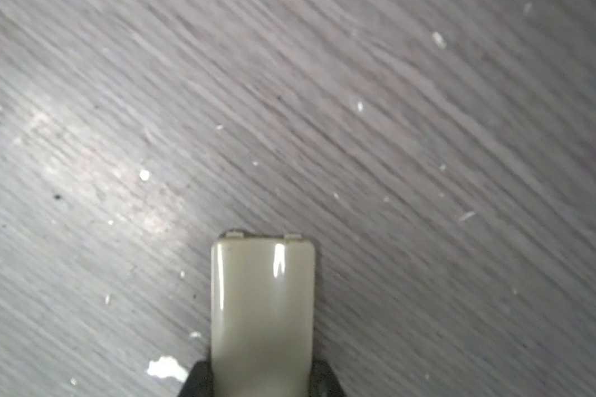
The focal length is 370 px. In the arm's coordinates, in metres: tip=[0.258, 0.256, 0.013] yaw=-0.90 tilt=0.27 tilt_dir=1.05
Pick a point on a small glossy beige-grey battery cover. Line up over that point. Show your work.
Small glossy beige-grey battery cover: at (264, 303)
Going straight down, the gripper lands at: (258, 379)
Gap right in the picture ≈ 0.002 m
Gap up in the picture ≈ 0.022 m
Picture right, in the arm's axes = (cos(yaw), sin(yaw)) = (cos(-0.90), sin(-0.90)) = (0.622, -0.783)
Picture up, in the arm's axes = (-sin(yaw), cos(yaw)) = (0.783, 0.622)
Move = gap right × picture right + gap up × picture up = 0.002 × (0.622, -0.783) + 0.022 × (0.783, 0.622) = (0.018, 0.012) m
Target = tip + move = (0.258, 0.256) + (0.018, 0.012) = (0.276, 0.268) m
Distance to move = √(0.018² + 0.012²) = 0.022 m
Lined up before moving (within 0.02 m)? 0.022 ≥ 0.02, so no
